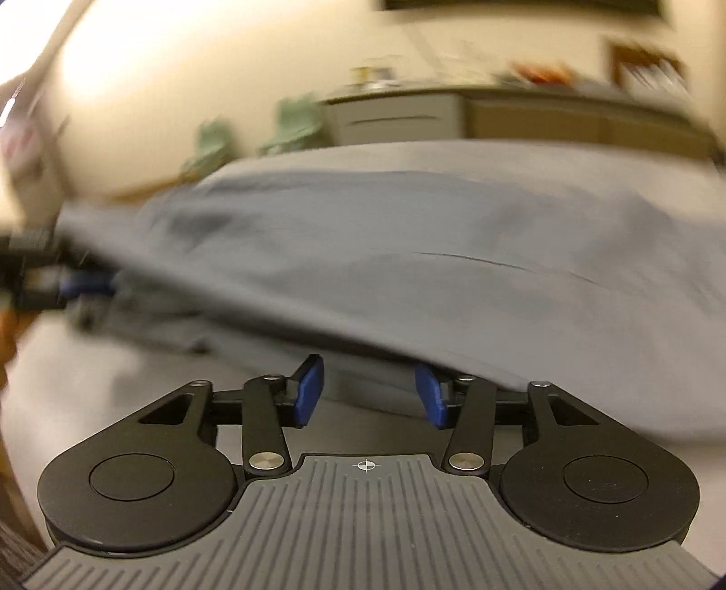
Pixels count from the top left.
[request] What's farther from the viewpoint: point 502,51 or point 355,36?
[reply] point 355,36
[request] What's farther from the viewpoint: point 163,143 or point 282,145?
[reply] point 163,143
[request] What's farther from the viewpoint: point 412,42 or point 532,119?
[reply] point 412,42
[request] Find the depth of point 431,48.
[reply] 1.39 metres
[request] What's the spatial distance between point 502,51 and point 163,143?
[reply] 2.68 metres
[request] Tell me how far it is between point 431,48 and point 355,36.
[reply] 0.42 metres
